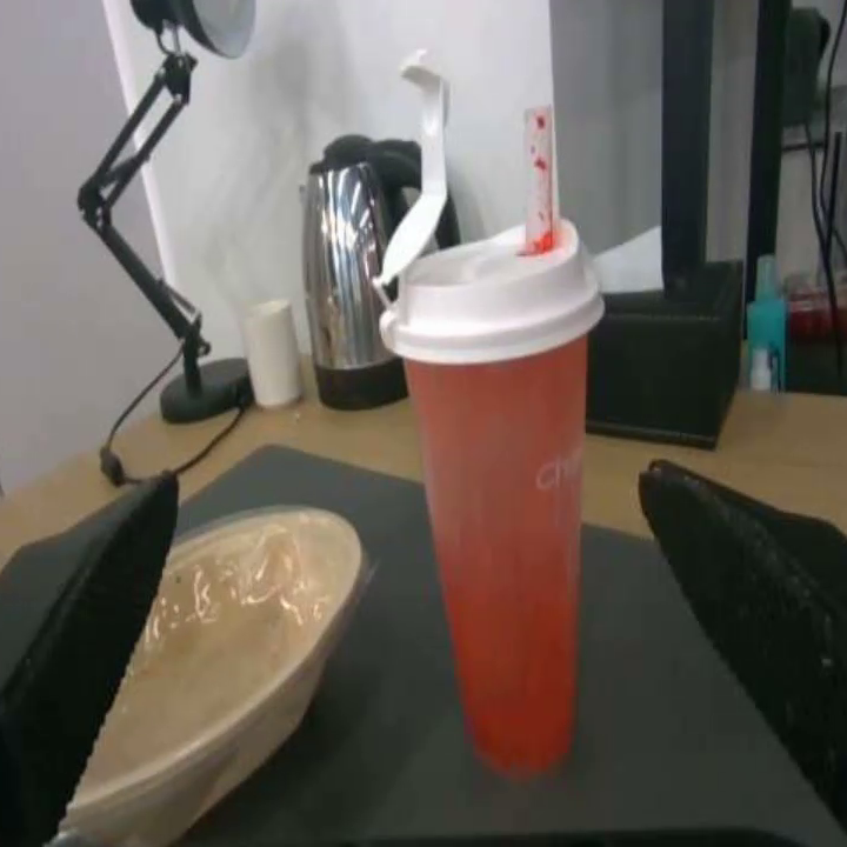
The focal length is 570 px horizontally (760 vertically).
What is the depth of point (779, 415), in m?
0.51
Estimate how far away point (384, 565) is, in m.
0.45
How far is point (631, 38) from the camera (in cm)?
66.3
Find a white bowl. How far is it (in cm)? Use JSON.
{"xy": [260, 586], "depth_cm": 37.4}
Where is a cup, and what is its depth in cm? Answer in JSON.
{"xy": [267, 325], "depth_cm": 73.2}
